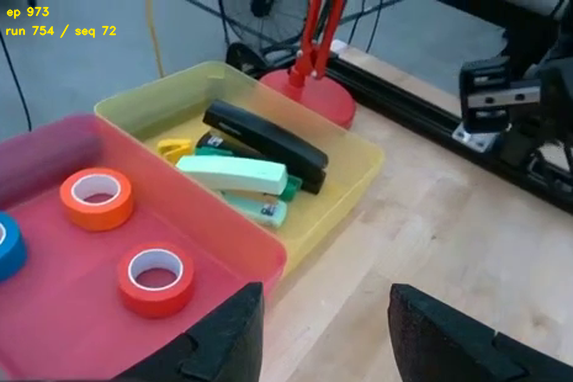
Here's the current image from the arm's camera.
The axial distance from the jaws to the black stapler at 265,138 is 34.6cm.
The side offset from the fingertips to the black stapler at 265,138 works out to 3.4cm left.
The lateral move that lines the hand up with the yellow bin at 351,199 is 5.6cm right.
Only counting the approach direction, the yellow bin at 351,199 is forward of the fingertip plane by 29.9cm.
